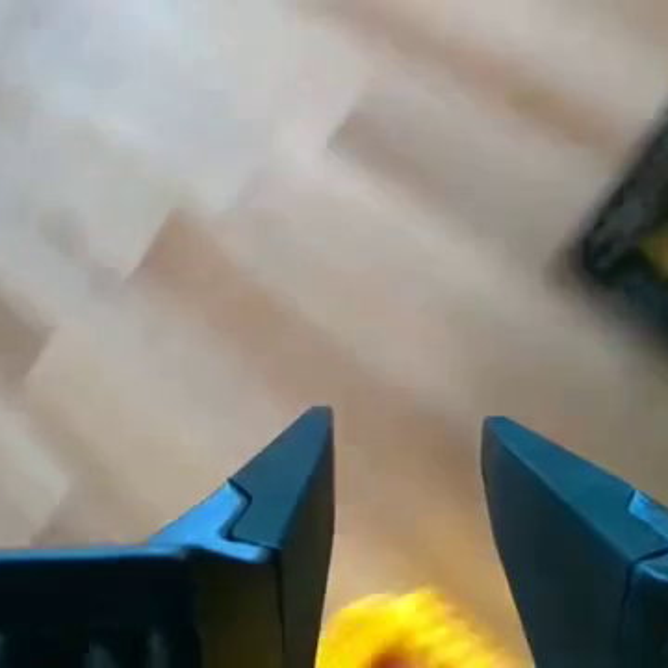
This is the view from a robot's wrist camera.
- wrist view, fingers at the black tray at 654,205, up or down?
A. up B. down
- A
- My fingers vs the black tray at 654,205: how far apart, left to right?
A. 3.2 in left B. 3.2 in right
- B
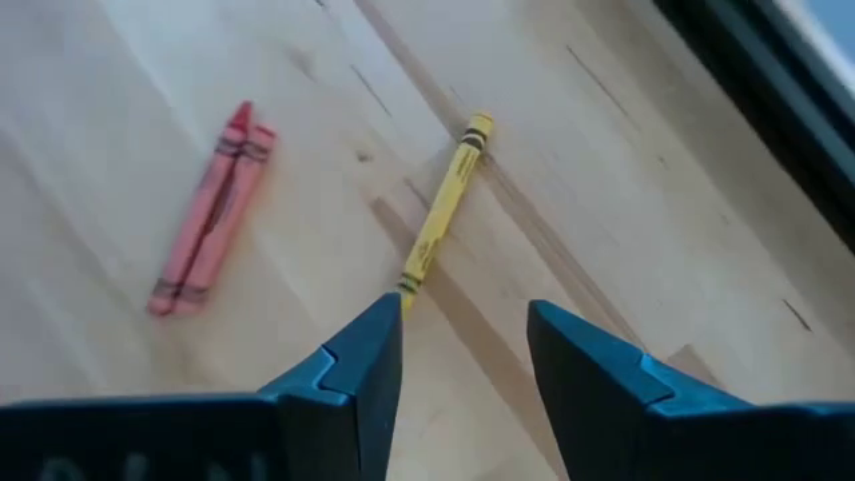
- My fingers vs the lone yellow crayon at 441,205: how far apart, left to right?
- 0.3 in left
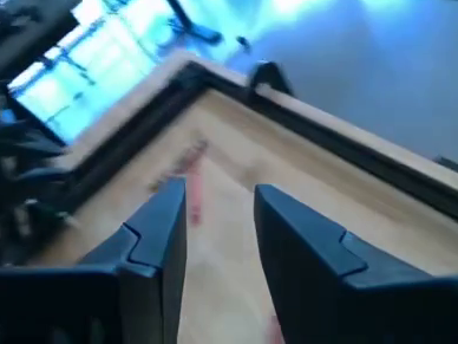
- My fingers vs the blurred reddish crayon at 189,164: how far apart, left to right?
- 0.7 in left
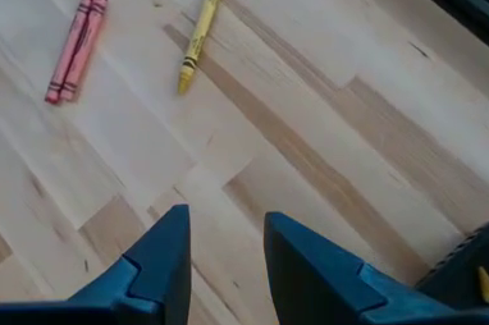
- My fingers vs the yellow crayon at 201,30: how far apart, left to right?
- 0.3 in left
